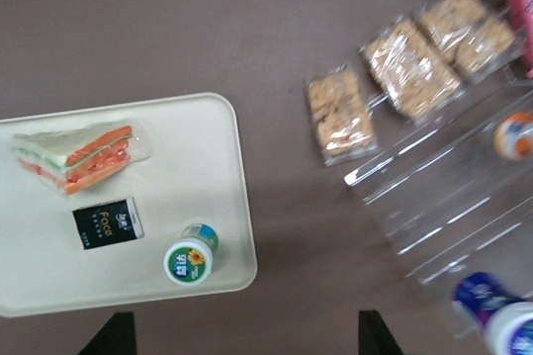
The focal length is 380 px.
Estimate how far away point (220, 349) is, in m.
0.54
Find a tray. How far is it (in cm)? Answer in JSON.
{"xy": [13, 241], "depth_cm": 51.2}
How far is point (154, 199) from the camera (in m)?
0.50
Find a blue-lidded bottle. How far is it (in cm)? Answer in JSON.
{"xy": [521, 332], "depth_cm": 29.1}
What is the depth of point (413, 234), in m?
0.52
